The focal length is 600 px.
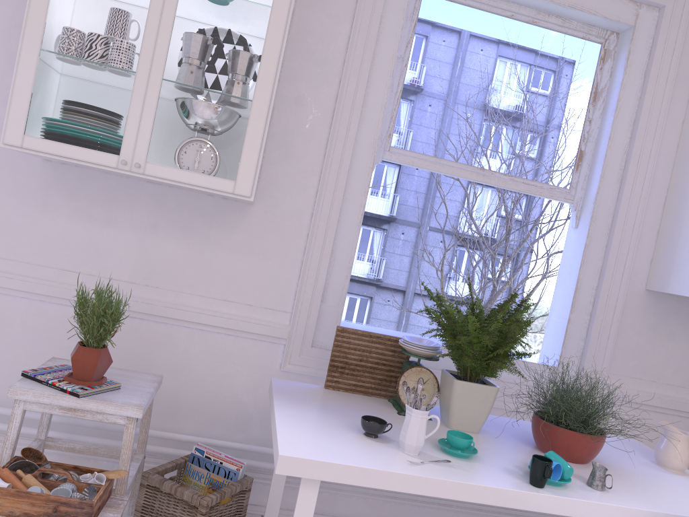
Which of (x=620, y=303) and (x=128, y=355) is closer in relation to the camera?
(x=128, y=355)

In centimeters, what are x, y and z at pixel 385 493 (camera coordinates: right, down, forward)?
(18, 102, 258)

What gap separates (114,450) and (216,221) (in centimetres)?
94

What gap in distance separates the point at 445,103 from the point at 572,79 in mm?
620

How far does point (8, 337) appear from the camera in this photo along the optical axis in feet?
7.63

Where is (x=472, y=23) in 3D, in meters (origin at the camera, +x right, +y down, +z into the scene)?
(0.57, -1.05, 2.67)

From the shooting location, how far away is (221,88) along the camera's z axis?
1999mm

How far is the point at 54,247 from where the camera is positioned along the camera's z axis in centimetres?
233

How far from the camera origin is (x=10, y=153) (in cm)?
228

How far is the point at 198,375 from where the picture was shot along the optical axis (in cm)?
244

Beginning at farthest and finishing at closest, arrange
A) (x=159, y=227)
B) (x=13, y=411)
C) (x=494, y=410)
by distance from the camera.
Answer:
(x=494, y=410)
(x=159, y=227)
(x=13, y=411)

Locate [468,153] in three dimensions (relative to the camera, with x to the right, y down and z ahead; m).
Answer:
(0.56, -0.48, 2.70)

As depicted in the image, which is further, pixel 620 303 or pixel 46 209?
pixel 620 303

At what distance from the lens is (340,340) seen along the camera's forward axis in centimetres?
221

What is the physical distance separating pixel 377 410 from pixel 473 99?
4.81ft

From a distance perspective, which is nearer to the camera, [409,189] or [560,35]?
[560,35]

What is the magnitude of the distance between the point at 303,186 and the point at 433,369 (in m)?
0.97

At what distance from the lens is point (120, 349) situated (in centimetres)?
239

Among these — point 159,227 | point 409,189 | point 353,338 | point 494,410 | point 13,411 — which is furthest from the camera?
point 409,189

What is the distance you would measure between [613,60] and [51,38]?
92.6 inches

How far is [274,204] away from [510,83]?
122 centimetres

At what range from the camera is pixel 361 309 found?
234 inches

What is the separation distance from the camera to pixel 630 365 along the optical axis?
107 inches
